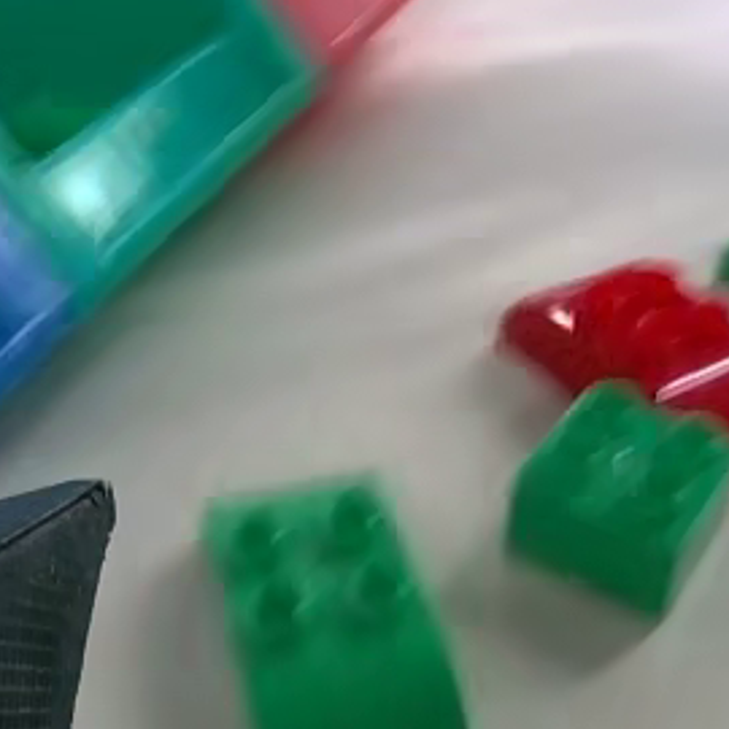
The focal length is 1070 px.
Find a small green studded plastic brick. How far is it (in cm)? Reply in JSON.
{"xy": [333, 627], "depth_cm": 16.1}
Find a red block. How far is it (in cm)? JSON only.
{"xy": [633, 325], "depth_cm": 22.6}
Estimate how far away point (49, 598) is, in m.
0.085
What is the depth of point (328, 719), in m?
0.152
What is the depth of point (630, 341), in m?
0.223
